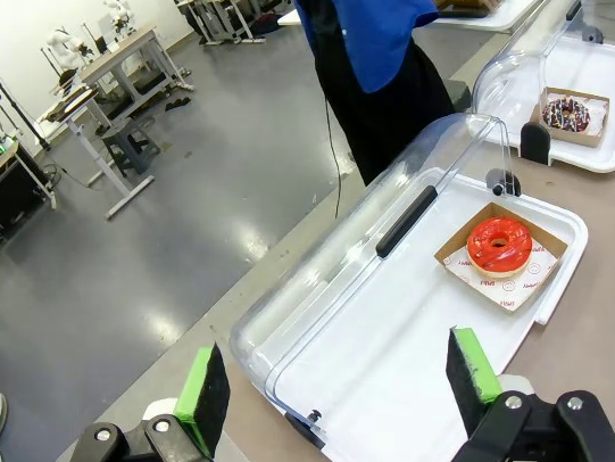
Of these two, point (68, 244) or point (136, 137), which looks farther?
point (136, 137)

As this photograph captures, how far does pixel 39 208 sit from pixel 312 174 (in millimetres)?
3314

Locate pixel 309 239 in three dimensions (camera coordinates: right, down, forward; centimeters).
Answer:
(1.1, 4.2, 201.1)

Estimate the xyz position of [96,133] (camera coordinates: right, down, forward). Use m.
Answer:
(-2.507, -1.130, 4.327)

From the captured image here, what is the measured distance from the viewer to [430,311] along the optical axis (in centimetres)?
52.7

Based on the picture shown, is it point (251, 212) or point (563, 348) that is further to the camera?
point (251, 212)

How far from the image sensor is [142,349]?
1933 millimetres

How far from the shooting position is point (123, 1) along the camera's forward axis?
445.4cm

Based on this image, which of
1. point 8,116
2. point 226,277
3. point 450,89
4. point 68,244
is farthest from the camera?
point 8,116

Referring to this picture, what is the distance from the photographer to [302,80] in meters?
3.305

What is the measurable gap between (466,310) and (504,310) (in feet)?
0.168

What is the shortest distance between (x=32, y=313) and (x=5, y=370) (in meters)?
0.496

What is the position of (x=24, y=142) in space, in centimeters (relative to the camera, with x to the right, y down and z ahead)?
(-375.1, -113.0, 444.2)

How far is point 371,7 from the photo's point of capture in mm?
659

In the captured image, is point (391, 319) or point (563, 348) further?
point (391, 319)

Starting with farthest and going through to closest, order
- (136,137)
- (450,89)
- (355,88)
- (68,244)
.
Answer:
(136,137)
(68,244)
(450,89)
(355,88)

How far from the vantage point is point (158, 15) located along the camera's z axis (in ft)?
15.948

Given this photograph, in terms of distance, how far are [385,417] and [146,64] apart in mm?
5199

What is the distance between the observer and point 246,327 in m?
0.420

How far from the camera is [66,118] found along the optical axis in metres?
2.539

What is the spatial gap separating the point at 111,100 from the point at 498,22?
479.5 centimetres

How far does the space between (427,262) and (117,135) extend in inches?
129.39

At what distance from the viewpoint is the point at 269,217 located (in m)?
2.253
